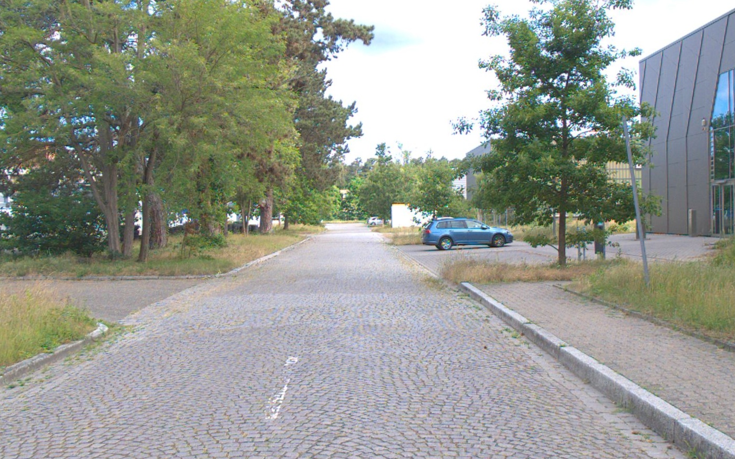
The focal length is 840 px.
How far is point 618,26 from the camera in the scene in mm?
19399

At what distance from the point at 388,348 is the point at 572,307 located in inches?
173

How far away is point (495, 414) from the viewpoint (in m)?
6.86

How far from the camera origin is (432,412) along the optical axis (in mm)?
6824

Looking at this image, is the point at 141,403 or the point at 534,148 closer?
the point at 141,403

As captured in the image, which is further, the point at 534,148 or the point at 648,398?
the point at 534,148

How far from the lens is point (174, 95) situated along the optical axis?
887 inches

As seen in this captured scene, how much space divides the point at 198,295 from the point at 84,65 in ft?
36.1

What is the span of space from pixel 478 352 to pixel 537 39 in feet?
38.8

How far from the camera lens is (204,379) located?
835 cm

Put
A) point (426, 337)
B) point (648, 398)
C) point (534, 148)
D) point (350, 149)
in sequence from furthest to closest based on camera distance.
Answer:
point (350, 149) → point (534, 148) → point (426, 337) → point (648, 398)

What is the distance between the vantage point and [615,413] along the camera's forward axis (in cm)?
718

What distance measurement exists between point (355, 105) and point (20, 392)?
181 feet

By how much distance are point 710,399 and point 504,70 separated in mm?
16242

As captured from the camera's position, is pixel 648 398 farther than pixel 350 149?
No

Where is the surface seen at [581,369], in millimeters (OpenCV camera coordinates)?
(2270, 1415, 8952)

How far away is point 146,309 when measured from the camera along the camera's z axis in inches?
630

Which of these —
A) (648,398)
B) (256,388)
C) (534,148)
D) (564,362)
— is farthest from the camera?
(534,148)

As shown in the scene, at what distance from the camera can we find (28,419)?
7.02 meters

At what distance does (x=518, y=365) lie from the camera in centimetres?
921

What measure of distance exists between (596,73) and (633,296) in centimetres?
986

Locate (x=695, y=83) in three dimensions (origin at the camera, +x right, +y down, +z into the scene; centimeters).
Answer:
(1661, -707, 4248)

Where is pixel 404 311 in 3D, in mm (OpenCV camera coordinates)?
(618, 1315, 14187)
